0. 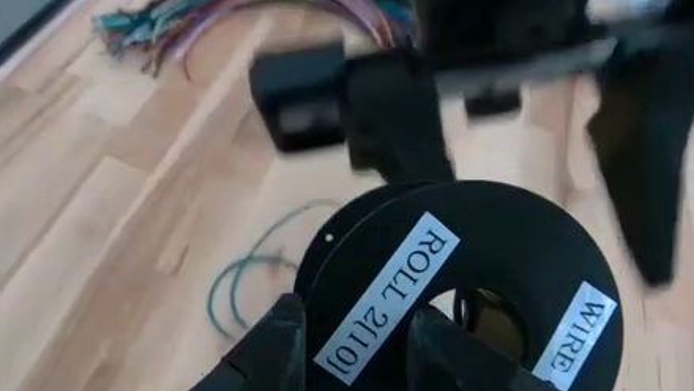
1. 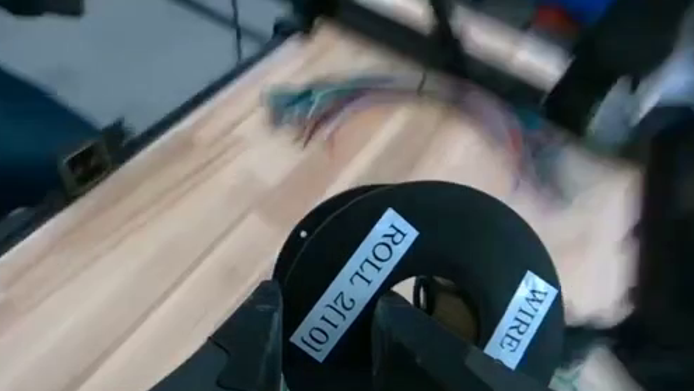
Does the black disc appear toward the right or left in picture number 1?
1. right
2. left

1

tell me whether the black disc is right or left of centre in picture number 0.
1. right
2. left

1

